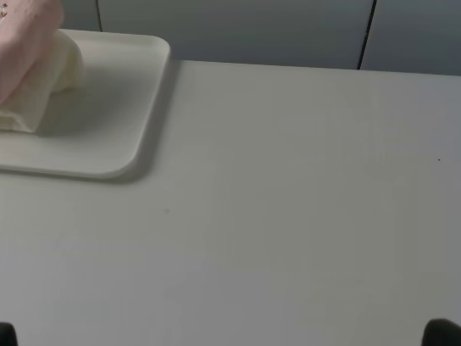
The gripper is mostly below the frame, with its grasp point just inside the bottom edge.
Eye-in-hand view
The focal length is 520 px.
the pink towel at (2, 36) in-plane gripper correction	Left by 170 mm, then up by 34 mm
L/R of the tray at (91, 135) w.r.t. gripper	Left
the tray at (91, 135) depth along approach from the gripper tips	421 mm
